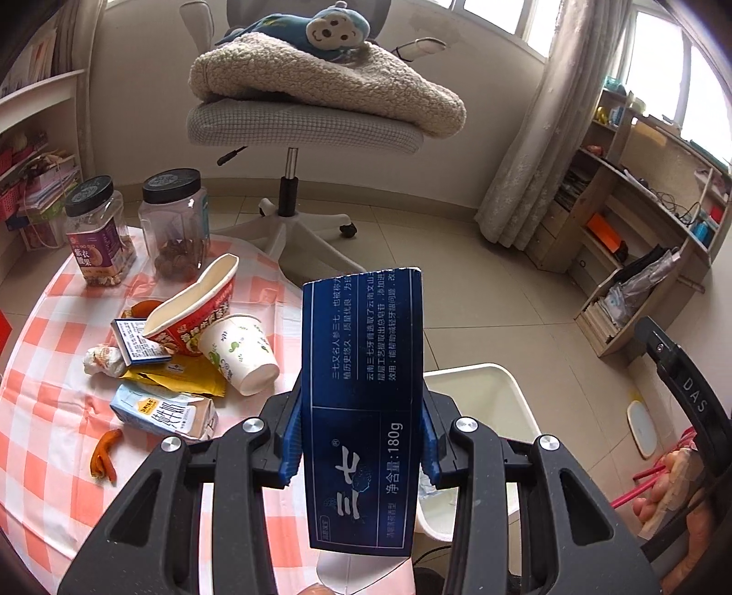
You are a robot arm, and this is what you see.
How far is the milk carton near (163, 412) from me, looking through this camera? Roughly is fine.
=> 22cm
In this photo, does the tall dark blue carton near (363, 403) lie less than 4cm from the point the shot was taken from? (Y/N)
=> N
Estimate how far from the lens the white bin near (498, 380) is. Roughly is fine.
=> 40cm
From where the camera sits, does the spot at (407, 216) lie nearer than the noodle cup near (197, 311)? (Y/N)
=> N
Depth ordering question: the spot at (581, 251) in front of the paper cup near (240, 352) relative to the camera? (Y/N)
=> N
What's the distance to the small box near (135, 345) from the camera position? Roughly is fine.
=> 25cm
